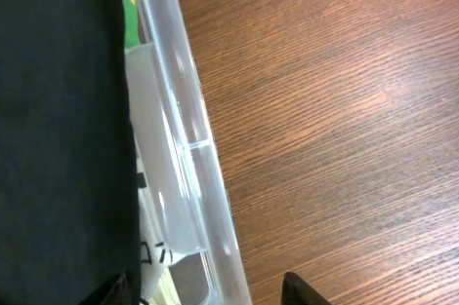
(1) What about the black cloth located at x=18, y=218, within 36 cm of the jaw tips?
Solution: yes
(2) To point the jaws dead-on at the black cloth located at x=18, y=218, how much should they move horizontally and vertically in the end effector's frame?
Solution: left 13.1 cm, down 4.9 cm
